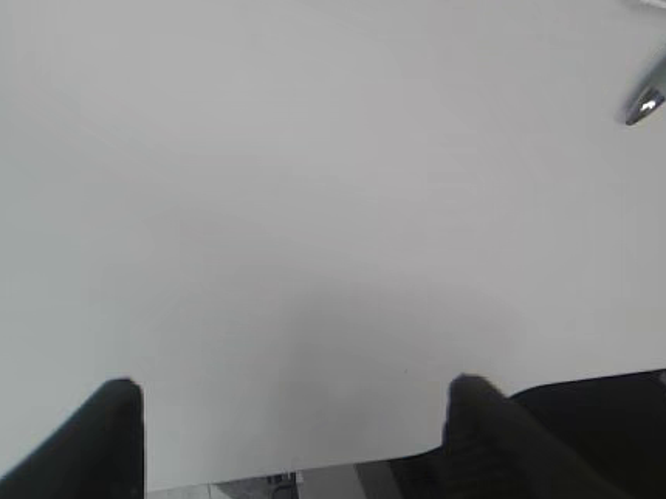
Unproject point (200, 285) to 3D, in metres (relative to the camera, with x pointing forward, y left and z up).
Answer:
(0.324, 0.057, -0.016)

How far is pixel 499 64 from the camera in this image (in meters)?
0.325

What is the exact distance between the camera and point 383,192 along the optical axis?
1.074ft

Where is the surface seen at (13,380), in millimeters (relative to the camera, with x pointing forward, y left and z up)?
(320, 137, -56)

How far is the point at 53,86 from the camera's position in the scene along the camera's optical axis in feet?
0.998

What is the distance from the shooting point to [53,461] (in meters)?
0.090

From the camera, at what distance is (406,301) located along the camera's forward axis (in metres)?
0.336

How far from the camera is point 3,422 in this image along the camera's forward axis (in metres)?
0.322

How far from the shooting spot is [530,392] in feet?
1.173

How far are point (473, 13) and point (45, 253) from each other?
205 mm

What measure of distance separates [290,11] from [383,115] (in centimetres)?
5.8

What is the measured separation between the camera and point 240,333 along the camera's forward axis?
32.9cm

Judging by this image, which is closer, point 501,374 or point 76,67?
point 76,67

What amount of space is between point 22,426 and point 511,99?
25.2 centimetres

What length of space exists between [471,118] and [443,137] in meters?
0.014

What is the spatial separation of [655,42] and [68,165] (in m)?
0.251

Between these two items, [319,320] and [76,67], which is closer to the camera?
[76,67]

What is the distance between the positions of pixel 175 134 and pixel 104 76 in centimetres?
3.7

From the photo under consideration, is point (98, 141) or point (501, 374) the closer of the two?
point (98, 141)

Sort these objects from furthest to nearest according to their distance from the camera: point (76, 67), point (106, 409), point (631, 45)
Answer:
point (631, 45) → point (76, 67) → point (106, 409)

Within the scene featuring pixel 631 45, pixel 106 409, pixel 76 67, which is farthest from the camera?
pixel 631 45

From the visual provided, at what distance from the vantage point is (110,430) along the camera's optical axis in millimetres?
98

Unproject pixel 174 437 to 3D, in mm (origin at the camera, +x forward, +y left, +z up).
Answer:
(332, 70, -82)
